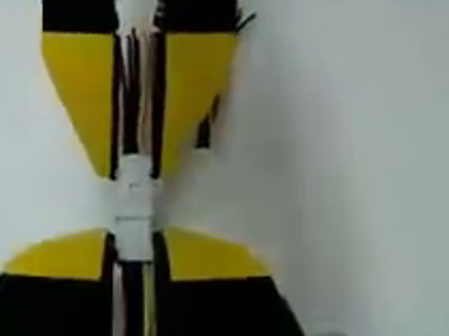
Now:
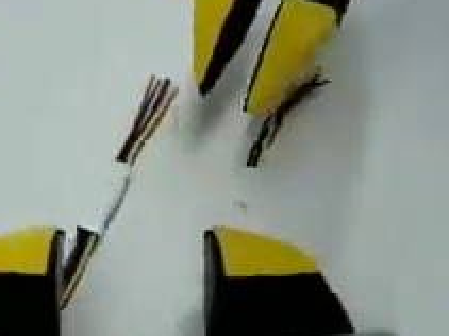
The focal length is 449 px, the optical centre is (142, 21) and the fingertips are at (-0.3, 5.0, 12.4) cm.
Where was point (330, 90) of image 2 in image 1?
[258, 26]
